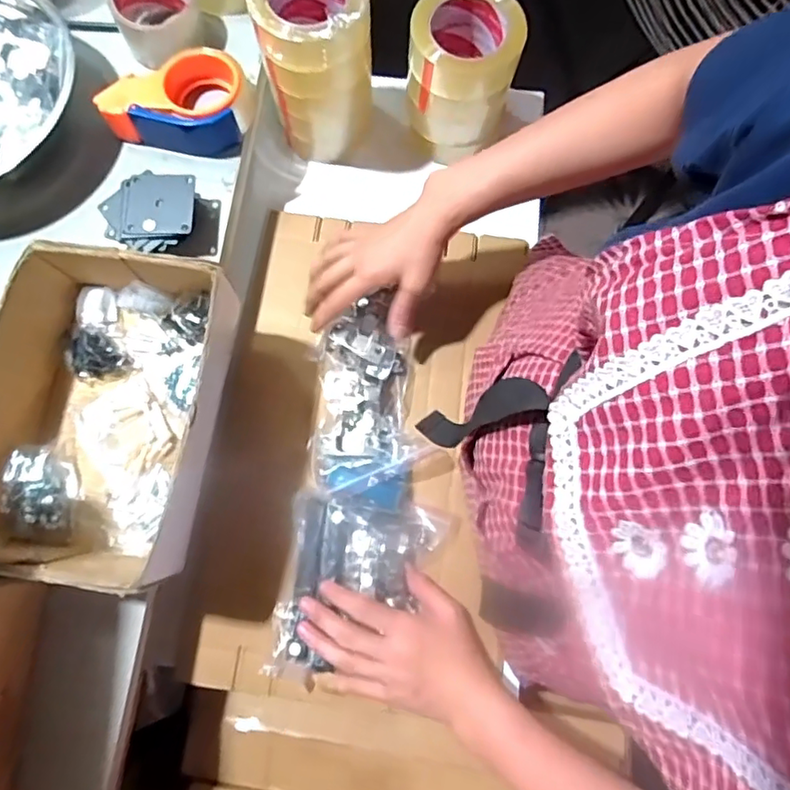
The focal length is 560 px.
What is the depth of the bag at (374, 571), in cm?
53.2
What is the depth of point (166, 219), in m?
0.530
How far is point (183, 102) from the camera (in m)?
0.557
